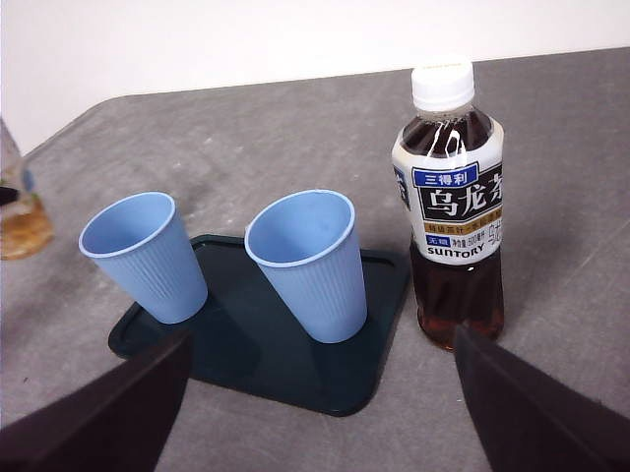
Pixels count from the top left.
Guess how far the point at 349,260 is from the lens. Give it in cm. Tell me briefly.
Its depth is about 31cm.
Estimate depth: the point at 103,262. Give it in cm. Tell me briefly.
About 36cm from the camera.
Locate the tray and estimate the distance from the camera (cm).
247,343, 39cm
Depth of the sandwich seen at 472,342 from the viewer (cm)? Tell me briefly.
I can't see the sandwich here.
